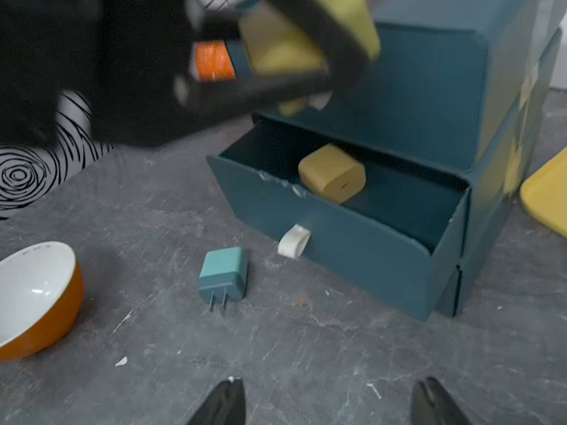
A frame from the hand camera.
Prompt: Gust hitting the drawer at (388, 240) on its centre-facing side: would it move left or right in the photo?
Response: Right

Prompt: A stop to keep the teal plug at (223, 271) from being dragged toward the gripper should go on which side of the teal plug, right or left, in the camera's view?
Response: Right

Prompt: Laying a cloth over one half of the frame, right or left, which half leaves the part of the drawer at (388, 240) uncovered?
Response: Left

